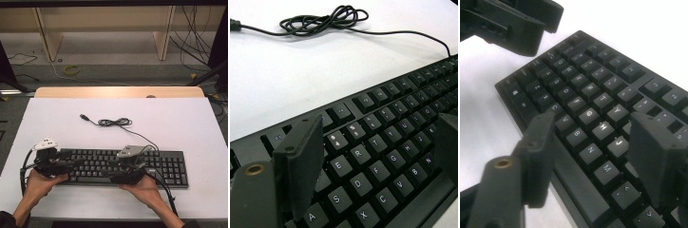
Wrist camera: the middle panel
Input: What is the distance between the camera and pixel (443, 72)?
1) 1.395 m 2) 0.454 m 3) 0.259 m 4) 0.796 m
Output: 3) 0.259 m
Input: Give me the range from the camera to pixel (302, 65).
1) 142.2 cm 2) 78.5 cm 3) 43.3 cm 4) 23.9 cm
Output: 4) 23.9 cm
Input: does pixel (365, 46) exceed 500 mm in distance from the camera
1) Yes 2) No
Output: 2) No
